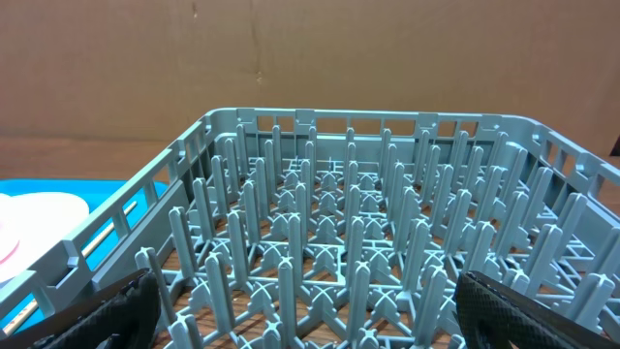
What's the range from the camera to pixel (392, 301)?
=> 26 centimeters
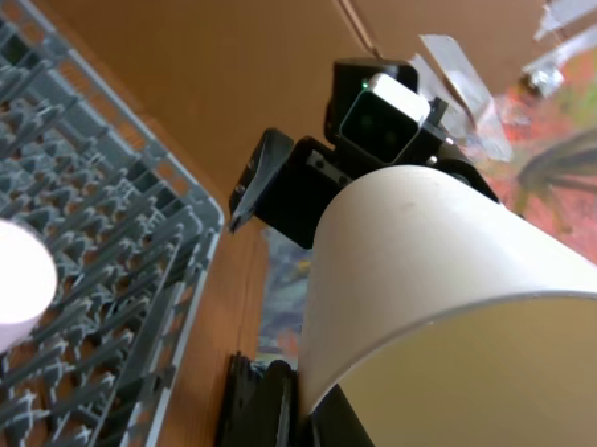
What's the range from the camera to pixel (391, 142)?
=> 26 centimeters
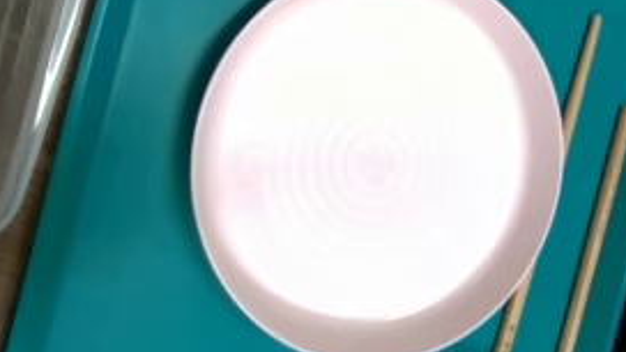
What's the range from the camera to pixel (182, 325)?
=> 34 centimeters
